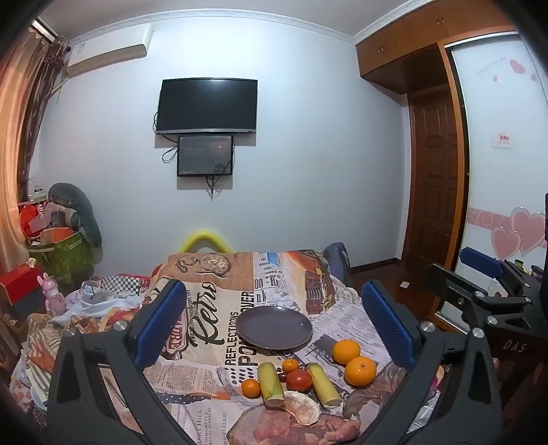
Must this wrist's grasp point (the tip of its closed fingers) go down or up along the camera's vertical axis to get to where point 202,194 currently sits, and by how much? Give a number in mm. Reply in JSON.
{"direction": "up", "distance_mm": 226}

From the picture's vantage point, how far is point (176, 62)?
1.172 m

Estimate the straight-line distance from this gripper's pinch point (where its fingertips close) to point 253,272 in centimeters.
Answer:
69.1

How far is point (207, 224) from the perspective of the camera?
4.961 feet

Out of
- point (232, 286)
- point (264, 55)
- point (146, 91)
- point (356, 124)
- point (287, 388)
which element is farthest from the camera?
point (356, 124)

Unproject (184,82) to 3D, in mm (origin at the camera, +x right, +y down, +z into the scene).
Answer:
(-650, -999, 1180)

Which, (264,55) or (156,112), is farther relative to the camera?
(264,55)

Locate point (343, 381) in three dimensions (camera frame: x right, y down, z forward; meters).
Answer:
(0.138, 0.325, 0.316)

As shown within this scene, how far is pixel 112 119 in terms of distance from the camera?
3.657 ft

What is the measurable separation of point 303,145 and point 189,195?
967mm

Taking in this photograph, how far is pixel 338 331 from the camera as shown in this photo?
1.561ft

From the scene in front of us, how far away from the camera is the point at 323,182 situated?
172.5cm

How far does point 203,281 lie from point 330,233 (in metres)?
1.391

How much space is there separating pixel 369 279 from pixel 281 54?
2.255m

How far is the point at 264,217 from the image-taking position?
1.633 meters

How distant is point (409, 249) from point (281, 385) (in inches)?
90.26

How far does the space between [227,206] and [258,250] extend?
1.395ft

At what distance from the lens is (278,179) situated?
160.7 centimetres

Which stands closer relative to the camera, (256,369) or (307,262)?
(256,369)

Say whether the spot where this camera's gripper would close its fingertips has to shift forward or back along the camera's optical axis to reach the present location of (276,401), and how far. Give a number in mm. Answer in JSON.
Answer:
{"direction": "forward", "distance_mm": 110}

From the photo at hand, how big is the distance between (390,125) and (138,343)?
8.016ft

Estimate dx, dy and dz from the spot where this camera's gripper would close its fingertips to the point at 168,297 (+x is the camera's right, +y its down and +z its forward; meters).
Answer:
(-0.055, 0.005, -0.037)

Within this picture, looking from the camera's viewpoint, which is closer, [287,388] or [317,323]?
[287,388]

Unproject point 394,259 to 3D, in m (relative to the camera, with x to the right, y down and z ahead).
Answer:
(1.429, 0.467, 2.201)

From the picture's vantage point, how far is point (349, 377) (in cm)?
30.5

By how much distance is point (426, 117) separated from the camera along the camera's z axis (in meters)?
1.582

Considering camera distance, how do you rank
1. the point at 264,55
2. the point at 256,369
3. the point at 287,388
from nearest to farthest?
1. the point at 287,388
2. the point at 256,369
3. the point at 264,55
